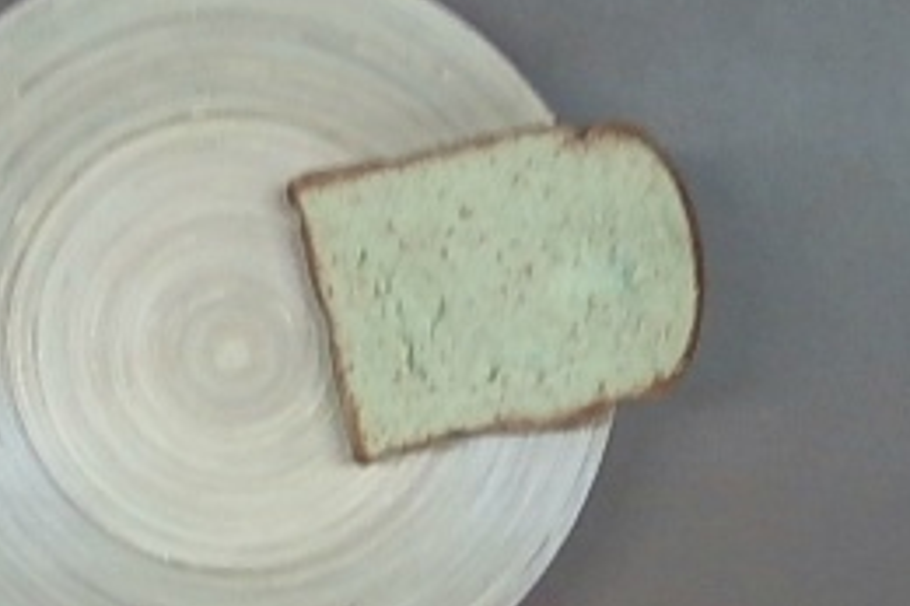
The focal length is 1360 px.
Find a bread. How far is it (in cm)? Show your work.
Pixel: (505, 278)
Edges: (326, 323), (699, 245)
Span in the image = √((699 - 326)² + (323 - 245)²) = 381 px
True span ≈ 14.1 cm
Depth = focal length × true span / span in the image = 1360 × 14.1 / 381 = 50.3 cm
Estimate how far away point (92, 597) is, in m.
0.557
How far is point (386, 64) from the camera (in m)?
0.510
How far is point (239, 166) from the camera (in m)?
0.536
